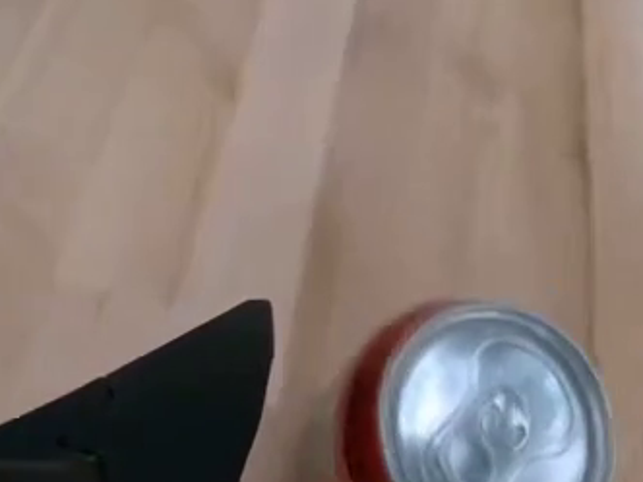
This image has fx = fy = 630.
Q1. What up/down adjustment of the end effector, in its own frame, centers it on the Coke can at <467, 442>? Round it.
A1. Down by 4 cm

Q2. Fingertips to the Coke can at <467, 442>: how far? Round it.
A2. About 4 cm

